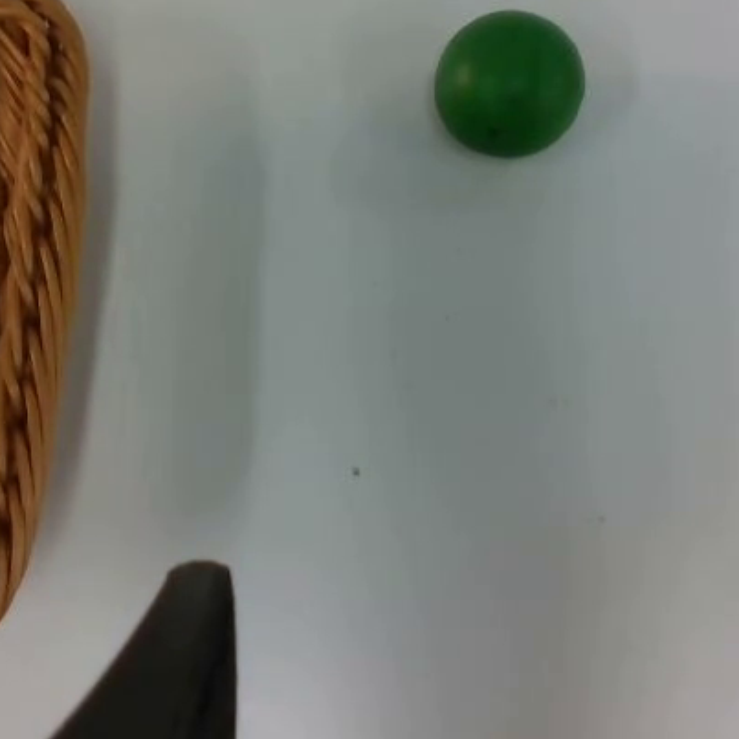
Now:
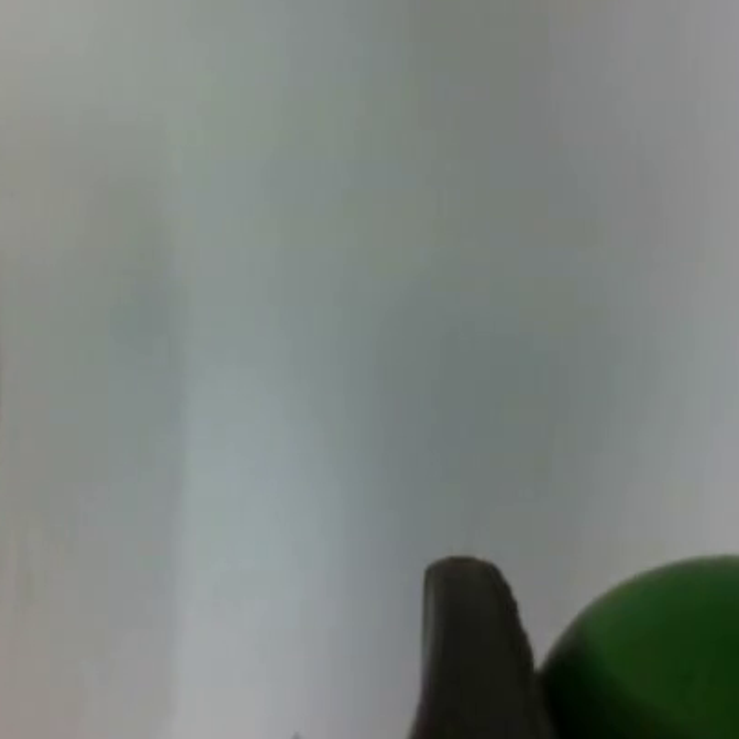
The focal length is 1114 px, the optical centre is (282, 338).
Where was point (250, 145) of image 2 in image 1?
[315, 14]
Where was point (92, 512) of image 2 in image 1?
[193, 281]
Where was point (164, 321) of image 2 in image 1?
[250, 138]
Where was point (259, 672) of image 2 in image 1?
[328, 404]
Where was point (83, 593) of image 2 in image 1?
[185, 344]
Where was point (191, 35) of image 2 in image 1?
out of view
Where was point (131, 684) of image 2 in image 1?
[223, 417]
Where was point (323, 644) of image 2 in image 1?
[380, 381]
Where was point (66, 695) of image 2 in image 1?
[171, 427]
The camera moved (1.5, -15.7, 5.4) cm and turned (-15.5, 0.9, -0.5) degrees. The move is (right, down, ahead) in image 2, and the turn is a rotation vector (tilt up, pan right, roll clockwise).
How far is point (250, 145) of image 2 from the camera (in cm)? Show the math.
Same point in image 1: (315, 14)
Lens distortion: small
With the camera's turn undone = (315, 14) rotated by (15.5, -0.9, 0.5) degrees = (305, -350)
Parallax in y = -350 - 145 = -495 px
Pixels from centre = -350 - 338 = -688 px
Depth = (focal length * move down - pixels from centre * move ahead) / parallax = (1114 * (-15.7) - (-688) * 5.4) / (-495) = (-17489.8 - (-3715.2)) / (-495) = -13774.6 / (-495) = 27.8 cm
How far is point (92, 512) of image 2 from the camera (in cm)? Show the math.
Same point in image 1: (193, 281)
Lens distortion: small
With the camera's turn undone = (193, 281) rotated by (15.5, -0.9, 0.5) degrees = (172, -34)
Parallax in y = -34 - 512 = -546 px
Pixels from centre = -34 - 338 = -372 px
Depth = (focal length * move down - pixels from centre * move ahead) / parallax = (1114 * (-15.7) - (-372) * 5.4) / (-546) = (-17489.8 - (-2008.8)) / (-546) = -15481 / (-546) = 28.4 cm
